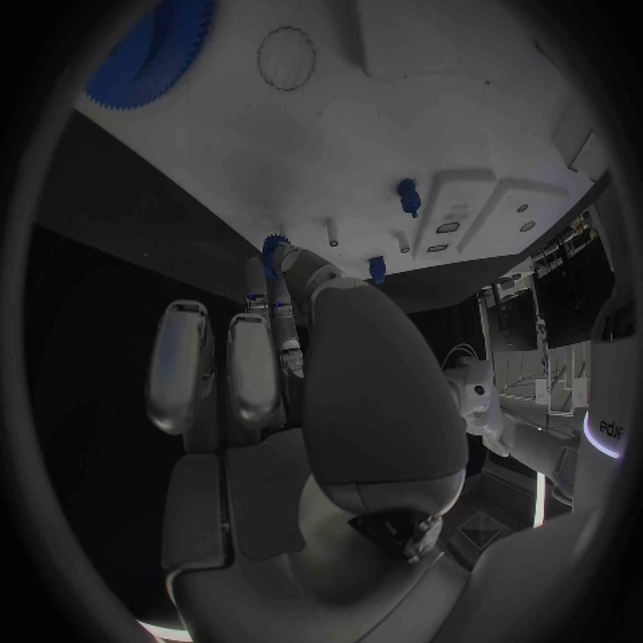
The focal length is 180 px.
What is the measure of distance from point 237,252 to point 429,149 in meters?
0.182

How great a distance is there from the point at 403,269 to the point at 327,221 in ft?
0.541

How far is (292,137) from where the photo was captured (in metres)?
0.075

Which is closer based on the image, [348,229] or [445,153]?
[445,153]

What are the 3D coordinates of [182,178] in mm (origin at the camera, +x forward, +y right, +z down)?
(80, -84, -71)

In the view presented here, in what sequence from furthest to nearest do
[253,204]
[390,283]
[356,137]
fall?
[390,283] → [253,204] → [356,137]

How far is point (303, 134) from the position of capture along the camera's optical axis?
74 millimetres

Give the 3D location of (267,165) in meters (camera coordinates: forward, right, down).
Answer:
(0.089, -0.030, -0.073)

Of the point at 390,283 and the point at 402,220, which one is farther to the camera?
the point at 390,283

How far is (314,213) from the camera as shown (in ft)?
0.437

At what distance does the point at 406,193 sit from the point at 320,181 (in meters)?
0.060

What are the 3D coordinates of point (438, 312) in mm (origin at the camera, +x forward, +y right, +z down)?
(1210, 941, -49)

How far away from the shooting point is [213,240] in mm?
146

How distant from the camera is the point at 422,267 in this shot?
24.4 cm

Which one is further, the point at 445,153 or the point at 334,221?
the point at 334,221

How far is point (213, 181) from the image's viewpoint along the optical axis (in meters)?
0.089

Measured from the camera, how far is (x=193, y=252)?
0.155 meters

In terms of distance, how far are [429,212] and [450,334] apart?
1.414 metres

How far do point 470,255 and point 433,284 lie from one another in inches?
5.14

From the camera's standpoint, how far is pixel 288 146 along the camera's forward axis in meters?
0.080

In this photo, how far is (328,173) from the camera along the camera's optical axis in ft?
0.327

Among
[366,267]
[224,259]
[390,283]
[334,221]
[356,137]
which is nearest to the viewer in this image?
[356,137]

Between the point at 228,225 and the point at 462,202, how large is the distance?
196 mm
